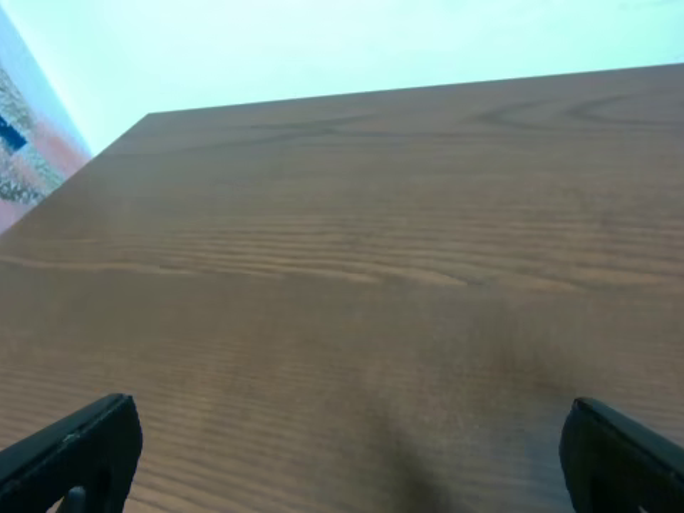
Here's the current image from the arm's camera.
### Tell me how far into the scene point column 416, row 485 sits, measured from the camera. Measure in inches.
8.8

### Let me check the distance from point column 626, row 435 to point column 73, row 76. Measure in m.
0.904

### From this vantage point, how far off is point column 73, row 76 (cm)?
76.0

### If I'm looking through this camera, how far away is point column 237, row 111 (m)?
0.653

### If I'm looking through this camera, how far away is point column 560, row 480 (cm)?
21.2

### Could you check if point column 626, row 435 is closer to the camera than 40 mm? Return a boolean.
False

